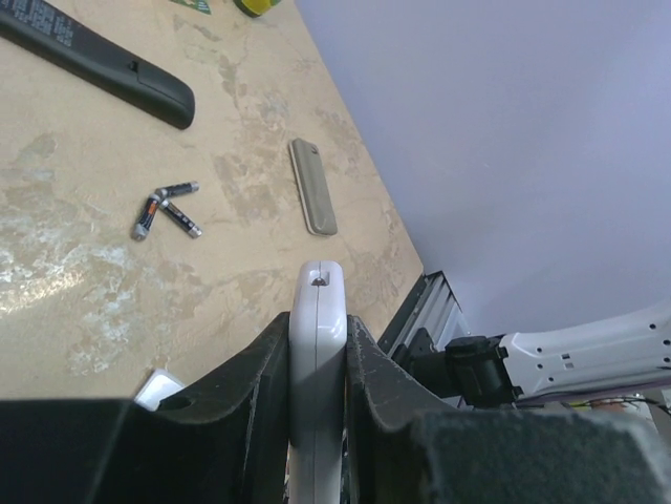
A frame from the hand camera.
(1) In this picture, how far from the camera is the white remote control at (317,358)?
[1] 0.114 m
[2] 0.056 m
Solution: 1
(2) Can you tell how far the spot at pixel (274,191) is from the camera?
[1] 2.427 m
[2] 0.483 m
[3] 1.417 m
[4] 0.827 m
Solution: 2
(3) Depth estimate for the spot at pixel (108,175), please.
[1] 0.319 m
[2] 0.614 m
Solution: 1
(4) What is the true 3D distance from the white remote control at (317,358) to the spot at pixel (55,43)?
[1] 0.338 m
[2] 0.180 m
Solution: 1
